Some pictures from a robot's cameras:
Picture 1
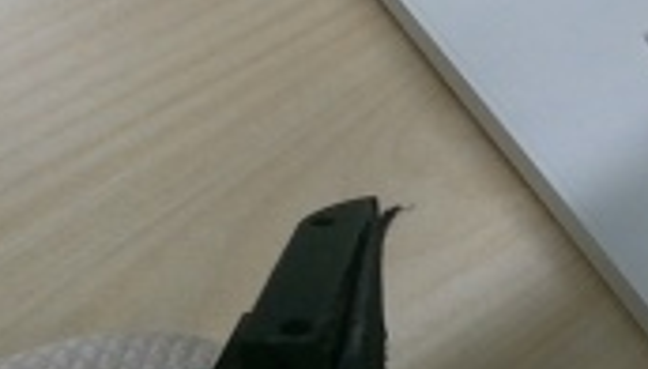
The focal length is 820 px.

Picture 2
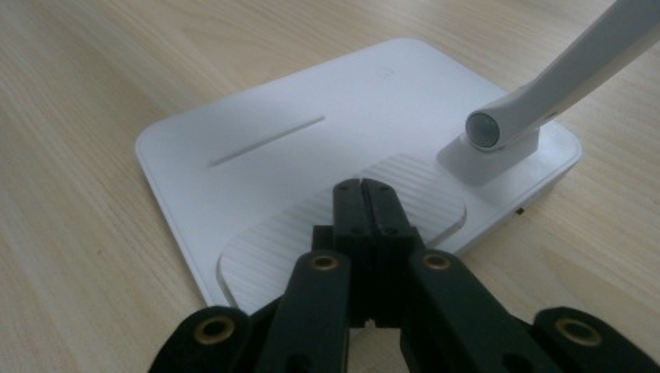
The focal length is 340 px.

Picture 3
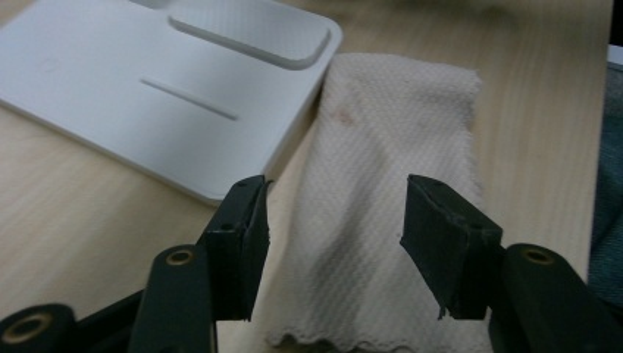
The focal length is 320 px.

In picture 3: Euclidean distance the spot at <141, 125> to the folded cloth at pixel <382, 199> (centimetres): 11.6
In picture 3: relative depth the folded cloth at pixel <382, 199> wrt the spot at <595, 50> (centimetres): -5.7
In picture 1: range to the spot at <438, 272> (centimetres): 15.7
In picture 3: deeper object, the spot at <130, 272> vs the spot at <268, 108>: spot at <268, 108>
